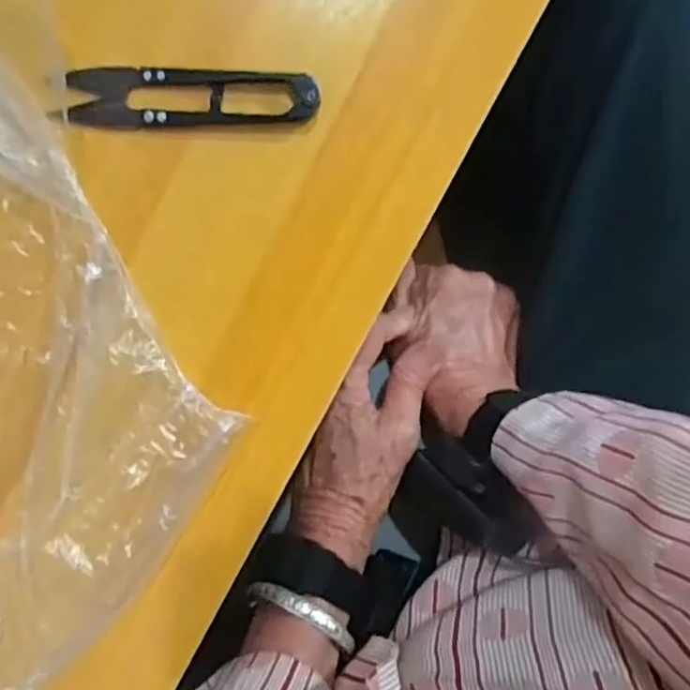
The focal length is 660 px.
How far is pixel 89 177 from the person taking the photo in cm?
25.7

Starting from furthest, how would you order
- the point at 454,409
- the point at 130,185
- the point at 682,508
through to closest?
the point at 454,409 → the point at 130,185 → the point at 682,508

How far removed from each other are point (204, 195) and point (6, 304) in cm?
9.0

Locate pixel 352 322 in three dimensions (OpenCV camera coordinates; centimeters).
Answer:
(0.3, -0.9, 28.0)

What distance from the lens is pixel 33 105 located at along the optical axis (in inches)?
9.76

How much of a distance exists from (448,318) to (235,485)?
156mm

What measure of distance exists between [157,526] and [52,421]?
0.061 meters

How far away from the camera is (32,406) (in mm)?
270

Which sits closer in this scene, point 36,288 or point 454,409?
point 36,288

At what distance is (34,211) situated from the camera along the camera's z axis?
0.260 meters

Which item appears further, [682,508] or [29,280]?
[29,280]

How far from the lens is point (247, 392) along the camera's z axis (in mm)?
278

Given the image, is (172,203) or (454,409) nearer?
(172,203)

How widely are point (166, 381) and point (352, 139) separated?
0.124m

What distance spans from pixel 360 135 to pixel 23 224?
0.137 meters

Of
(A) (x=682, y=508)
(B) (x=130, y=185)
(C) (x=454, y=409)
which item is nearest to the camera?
(A) (x=682, y=508)

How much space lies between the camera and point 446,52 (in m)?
0.265

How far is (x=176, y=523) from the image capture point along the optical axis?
28.1 centimetres

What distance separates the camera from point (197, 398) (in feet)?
0.892

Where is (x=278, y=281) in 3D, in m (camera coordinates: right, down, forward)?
(-0.027, -0.026, 0.274)

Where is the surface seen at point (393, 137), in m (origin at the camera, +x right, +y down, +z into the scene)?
(0.019, -0.083, 0.265)

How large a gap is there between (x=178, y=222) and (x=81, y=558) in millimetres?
146

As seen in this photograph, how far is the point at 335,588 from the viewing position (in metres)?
0.326
